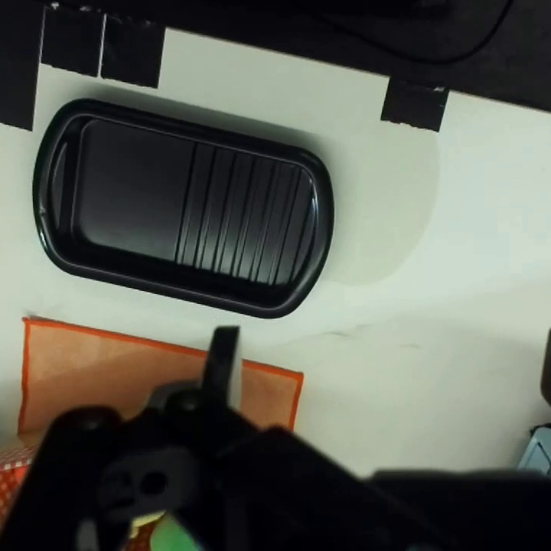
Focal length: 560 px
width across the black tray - 15.1 centimetres
